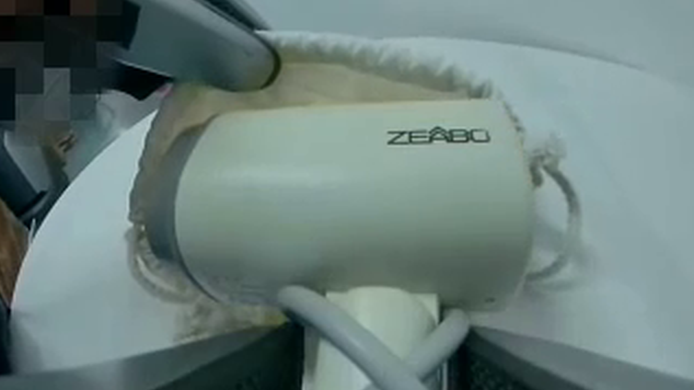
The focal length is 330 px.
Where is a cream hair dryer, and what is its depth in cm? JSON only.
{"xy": [338, 189], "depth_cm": 8.7}
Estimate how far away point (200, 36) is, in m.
0.12
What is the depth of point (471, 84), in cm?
13.6
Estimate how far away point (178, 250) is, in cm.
8.8
